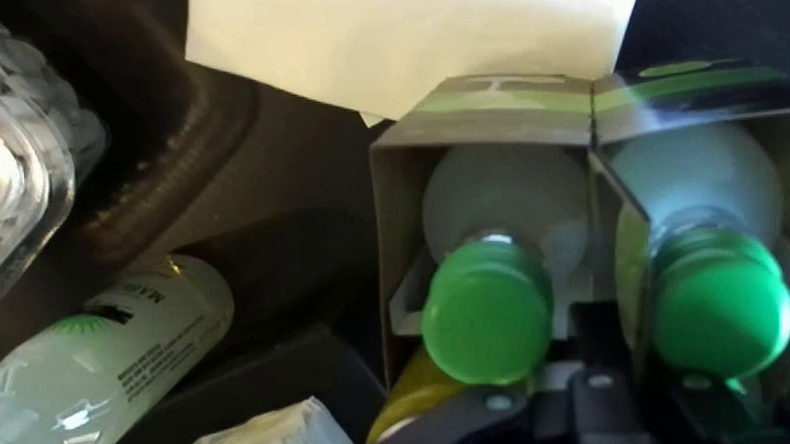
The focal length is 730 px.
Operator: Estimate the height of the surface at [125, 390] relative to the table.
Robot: 9.1cm
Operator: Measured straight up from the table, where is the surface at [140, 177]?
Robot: 0.0cm
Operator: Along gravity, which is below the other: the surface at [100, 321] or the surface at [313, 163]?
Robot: the surface at [313, 163]
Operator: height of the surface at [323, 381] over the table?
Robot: 4.5cm
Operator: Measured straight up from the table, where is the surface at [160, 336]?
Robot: 6.3cm
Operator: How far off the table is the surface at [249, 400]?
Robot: 4.3cm
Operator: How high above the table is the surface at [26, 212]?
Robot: 6.5cm
